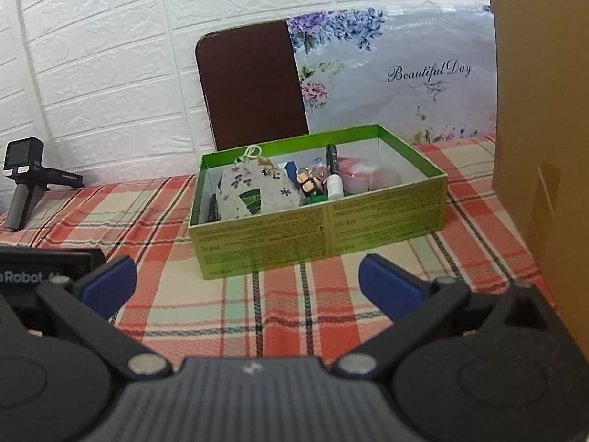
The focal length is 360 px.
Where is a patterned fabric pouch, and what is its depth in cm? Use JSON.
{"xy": [255, 185], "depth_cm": 38.6}
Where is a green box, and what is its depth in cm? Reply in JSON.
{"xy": [408, 209], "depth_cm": 33.8}
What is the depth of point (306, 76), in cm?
56.7
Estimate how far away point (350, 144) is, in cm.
52.0
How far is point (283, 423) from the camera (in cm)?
4.3
